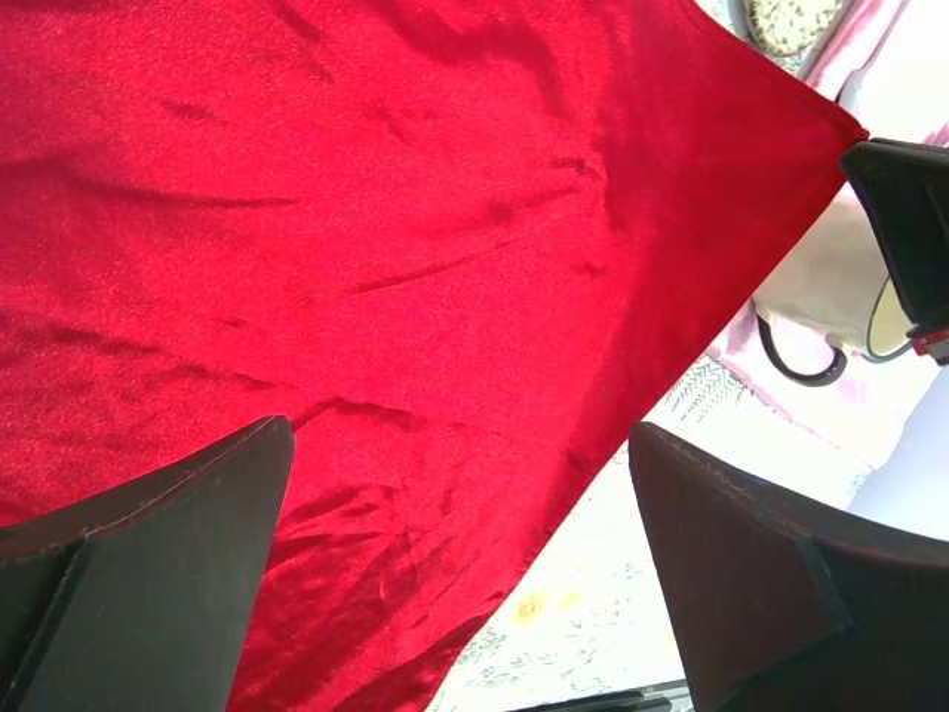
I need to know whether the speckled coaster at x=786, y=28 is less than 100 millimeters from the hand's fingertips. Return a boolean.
False
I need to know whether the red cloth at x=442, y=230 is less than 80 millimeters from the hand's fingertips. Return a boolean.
False
